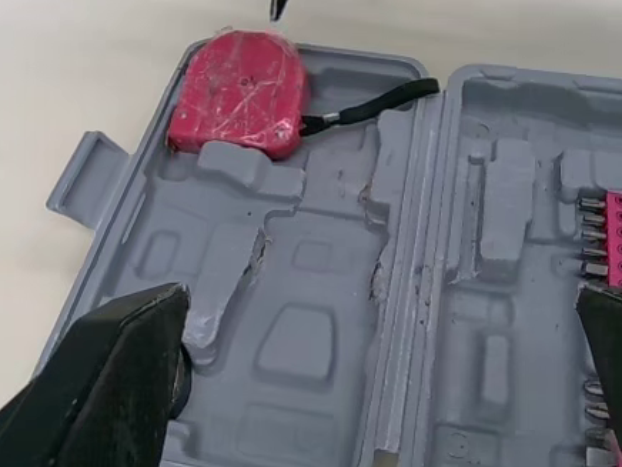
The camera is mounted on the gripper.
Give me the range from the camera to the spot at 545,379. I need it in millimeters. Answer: 187 millimeters
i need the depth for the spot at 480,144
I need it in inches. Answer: 9.5 inches
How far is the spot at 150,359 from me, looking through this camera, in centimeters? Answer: 8.1 centimeters
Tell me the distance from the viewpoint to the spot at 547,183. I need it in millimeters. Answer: 229 millimeters
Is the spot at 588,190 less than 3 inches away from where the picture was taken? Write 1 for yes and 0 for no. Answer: 0
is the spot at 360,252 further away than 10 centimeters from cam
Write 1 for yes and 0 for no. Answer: 1
